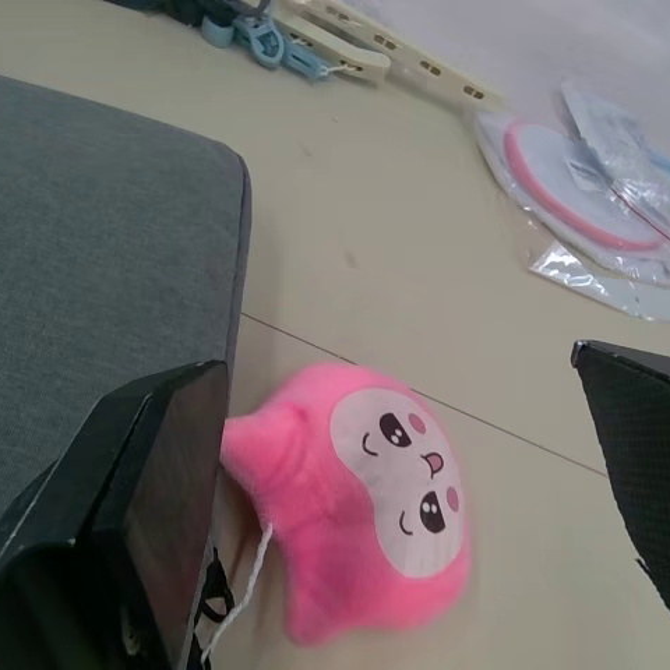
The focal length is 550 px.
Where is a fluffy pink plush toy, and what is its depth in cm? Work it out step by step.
Location: (345, 466)
Endpoints: (303, 371), (404, 627)
Size in the image = √((404 - 303)² + (627 - 371)²) = 275 px
True size ≈ 9.6 cm
Distance = focal length · true size / size in the image = 550 · 9.6 / 275 = 19.2 cm
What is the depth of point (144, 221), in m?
0.226
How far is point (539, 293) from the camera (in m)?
0.398
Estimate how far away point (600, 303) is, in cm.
42.5
